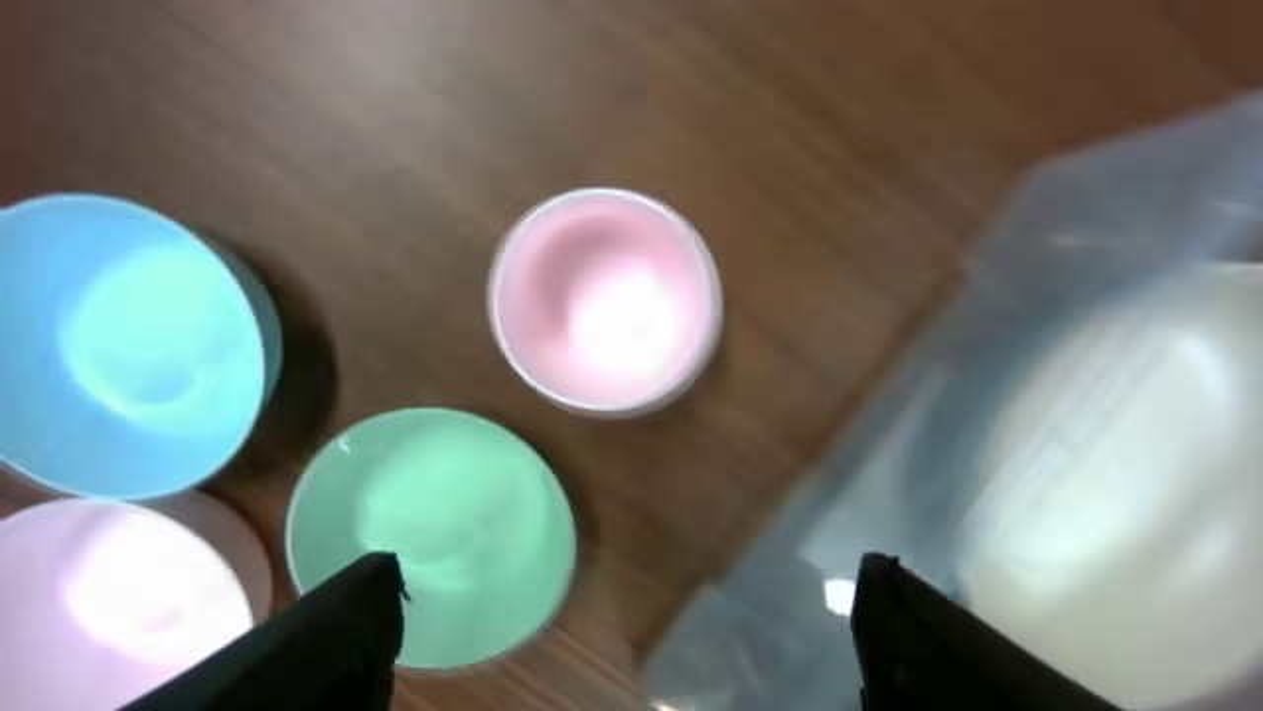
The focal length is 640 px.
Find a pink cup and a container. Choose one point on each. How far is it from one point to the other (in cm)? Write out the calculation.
Pink cup: pixel (602, 289), depth ≈ 29.7 cm
Container: pixel (427, 486), depth ≈ 30.7 cm
Offset across the image ≈ 12.6 cm
Depth offset = 30.7 − 29.7 = 1.0 cm
Distance = √(offset across the image² + depth offset²) = √(12.6² + 1.0²) = 12.6 cm
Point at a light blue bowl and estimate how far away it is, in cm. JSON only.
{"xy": [139, 313], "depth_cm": 27.9}
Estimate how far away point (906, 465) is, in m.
0.330
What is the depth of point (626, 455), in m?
0.315
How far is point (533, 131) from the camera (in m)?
0.283
